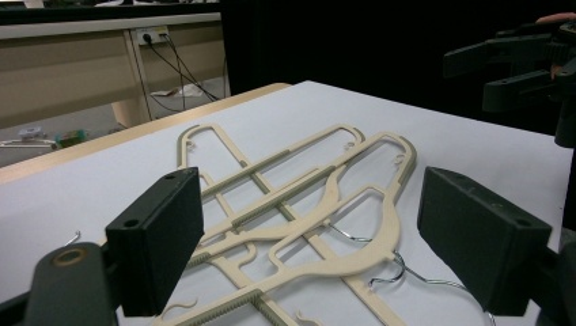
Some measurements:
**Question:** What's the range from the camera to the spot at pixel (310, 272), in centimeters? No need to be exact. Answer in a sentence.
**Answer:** Looking through the camera, the spot at pixel (310, 272) is about 24 cm away.

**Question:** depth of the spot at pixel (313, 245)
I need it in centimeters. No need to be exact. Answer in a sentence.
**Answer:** The camera is separated from the spot at pixel (313, 245) by 27 cm.

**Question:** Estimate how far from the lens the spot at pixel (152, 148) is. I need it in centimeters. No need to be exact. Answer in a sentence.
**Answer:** The distance from the camera to the spot at pixel (152, 148) is 42 cm.

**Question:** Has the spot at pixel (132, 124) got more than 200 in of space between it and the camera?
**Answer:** no

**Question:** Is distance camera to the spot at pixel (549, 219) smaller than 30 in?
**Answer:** yes

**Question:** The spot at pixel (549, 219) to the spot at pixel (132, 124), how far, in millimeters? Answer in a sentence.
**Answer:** The 3D distance between the spot at pixel (549, 219) and the spot at pixel (132, 124) comes to 2081 mm.

